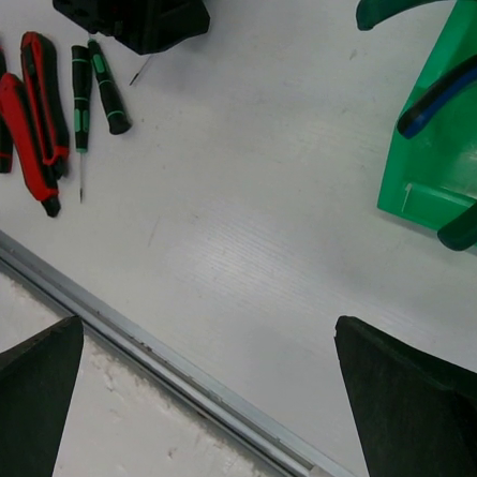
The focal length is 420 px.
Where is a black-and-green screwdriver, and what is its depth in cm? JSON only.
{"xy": [83, 74], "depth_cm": 39.3}
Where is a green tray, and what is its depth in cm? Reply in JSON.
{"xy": [433, 193], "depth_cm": 22.4}
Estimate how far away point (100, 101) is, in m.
0.40
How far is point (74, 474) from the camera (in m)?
0.43
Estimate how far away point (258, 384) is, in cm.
32.9
